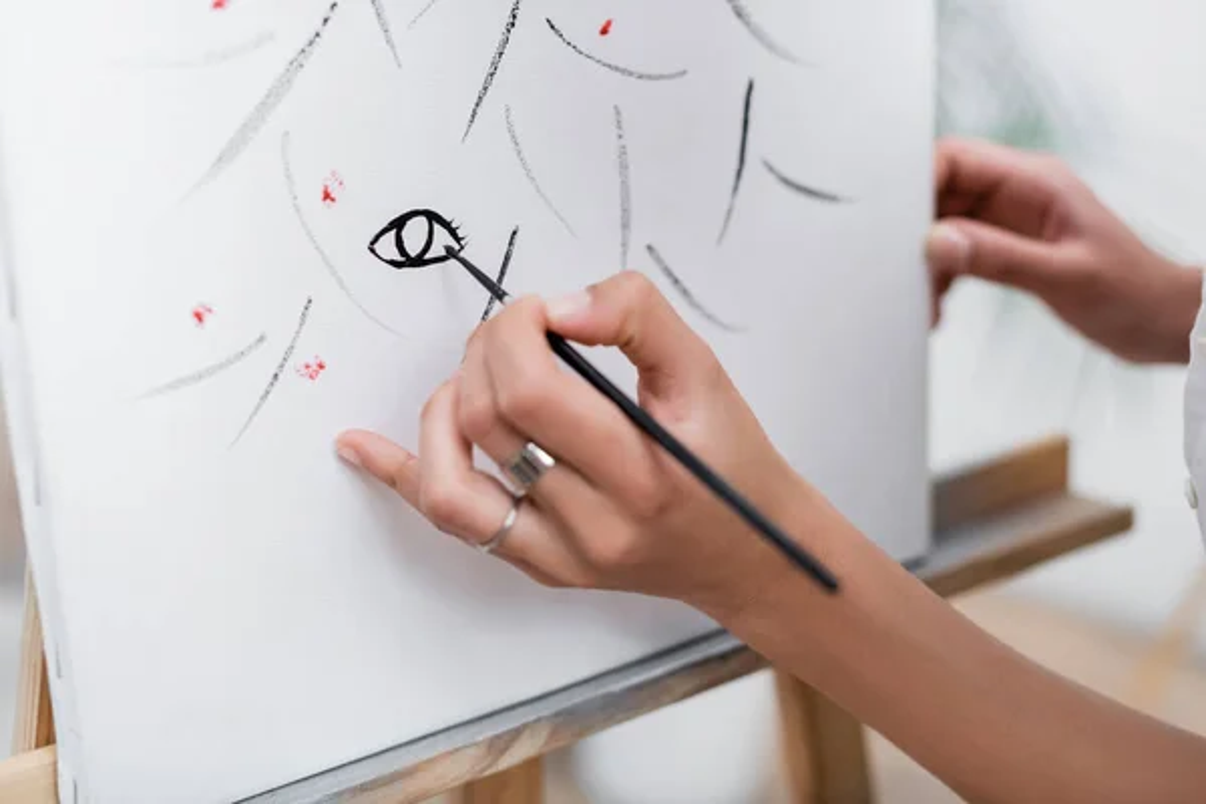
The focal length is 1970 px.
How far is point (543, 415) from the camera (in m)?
0.630
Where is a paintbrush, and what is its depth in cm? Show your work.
Location: (666, 441)
Endpoints: (449, 248), (835, 589)
Size in pixels = sqrt((835 - 449)**2 + (589 - 248)**2) = 515 px
Actual size ~ 16.5 cm
Depth = focal length * actual size / size in pixels = 1970 * 16.5 / 515 = 63.1 cm
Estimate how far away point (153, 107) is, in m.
0.629
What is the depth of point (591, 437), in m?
0.631
